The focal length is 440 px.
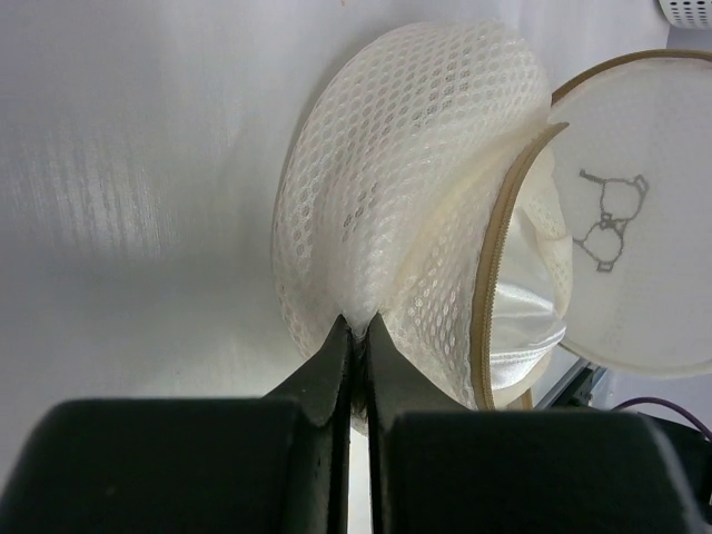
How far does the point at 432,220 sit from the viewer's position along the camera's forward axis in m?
0.14

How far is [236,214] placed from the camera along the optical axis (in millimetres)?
141

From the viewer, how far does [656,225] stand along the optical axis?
0.662 feet

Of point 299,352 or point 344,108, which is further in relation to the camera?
point 299,352

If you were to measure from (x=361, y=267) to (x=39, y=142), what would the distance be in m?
0.09

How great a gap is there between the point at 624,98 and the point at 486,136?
0.277 ft

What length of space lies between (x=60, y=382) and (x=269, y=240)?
0.07 meters

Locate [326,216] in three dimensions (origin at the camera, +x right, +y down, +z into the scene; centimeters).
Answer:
(-1.2, -1.7, 14.2)

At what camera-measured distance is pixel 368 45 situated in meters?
0.16

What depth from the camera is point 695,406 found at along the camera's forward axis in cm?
66.8

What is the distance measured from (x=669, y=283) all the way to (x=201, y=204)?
8.41 inches

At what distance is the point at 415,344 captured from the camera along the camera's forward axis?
13.9 cm

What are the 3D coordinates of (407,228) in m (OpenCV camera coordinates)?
(0.014, -0.012, 0.135)

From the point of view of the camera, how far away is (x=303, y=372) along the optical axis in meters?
0.10

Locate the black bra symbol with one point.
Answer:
(610,216)

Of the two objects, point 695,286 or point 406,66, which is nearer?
point 406,66

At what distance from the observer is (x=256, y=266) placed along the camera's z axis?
0.15 meters

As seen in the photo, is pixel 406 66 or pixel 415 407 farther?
pixel 406 66
